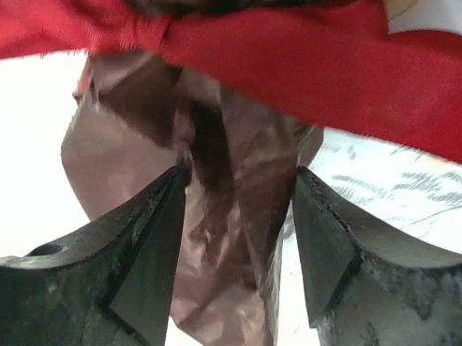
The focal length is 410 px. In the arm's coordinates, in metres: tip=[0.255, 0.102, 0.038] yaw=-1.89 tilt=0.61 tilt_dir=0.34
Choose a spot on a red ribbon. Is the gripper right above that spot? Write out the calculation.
Red ribbon: pixel (400, 88)
Going straight down, the gripper lands at: (237, 175)
Offset right in the image ≈ 0.051 m
Offset up in the image ≈ 0.045 m
Image right, in the arm's axes = (cos(yaw), sin(yaw)) = (cos(-1.89), sin(-1.89)) = (-0.314, -0.949)
Image up, in the arm's axes = (-sin(yaw), cos(yaw)) = (0.949, -0.314)
Move = offset right · image right + offset up · image up = 0.051 · (-0.314, -0.949) + 0.045 · (0.949, -0.314) = (0.027, -0.063) m
Goal = tip + move = (0.255, 0.102) + (0.027, -0.063) = (0.282, 0.039) m
Length of the move = √(0.027² + (-0.063)²) = 0.069 m
Lined up (within 0.02 m)? 0.069 ≥ 0.02, so no
